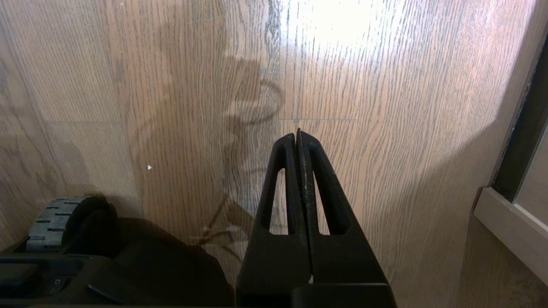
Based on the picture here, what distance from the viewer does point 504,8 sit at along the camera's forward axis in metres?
0.41

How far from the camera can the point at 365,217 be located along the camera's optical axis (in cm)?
54.5

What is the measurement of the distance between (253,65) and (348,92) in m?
0.15

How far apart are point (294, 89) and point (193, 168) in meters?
0.22

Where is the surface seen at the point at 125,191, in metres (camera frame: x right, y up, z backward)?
(-0.267, -0.066, -0.519)

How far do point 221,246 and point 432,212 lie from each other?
40.7cm

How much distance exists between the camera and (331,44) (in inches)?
16.68

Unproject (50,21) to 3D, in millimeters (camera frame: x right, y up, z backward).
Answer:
(-317, 188, -406)

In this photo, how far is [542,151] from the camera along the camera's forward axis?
0.42 meters

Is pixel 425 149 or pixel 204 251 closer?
pixel 425 149

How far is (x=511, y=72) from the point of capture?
440mm

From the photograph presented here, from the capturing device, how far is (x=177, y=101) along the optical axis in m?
0.45

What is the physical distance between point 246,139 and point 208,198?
0.445 feet

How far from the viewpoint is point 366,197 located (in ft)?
1.73

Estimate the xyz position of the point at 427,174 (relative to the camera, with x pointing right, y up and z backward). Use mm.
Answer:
(270, -35, -511)

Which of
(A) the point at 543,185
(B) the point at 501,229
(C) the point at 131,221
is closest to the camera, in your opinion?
(A) the point at 543,185

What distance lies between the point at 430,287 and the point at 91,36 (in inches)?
30.63

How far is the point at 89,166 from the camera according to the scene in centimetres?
49.9

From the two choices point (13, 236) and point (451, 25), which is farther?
point (13, 236)

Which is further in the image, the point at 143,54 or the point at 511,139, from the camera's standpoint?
the point at 511,139

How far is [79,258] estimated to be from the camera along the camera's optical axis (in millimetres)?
362

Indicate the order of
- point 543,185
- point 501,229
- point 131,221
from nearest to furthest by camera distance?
point 543,185 → point 501,229 → point 131,221

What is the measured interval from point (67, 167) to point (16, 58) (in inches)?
7.16
